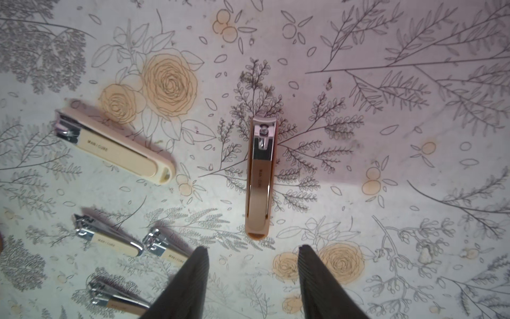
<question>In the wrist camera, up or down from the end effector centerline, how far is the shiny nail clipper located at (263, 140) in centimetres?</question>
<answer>Offset is 4.6 centimetres up.</answer>
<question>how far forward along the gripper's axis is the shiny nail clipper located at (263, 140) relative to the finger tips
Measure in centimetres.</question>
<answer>The shiny nail clipper located at (263, 140) is 4.4 centimetres ahead.</answer>
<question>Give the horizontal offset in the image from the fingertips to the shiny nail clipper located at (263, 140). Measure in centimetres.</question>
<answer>Should be 0.6 centimetres to the right.</answer>
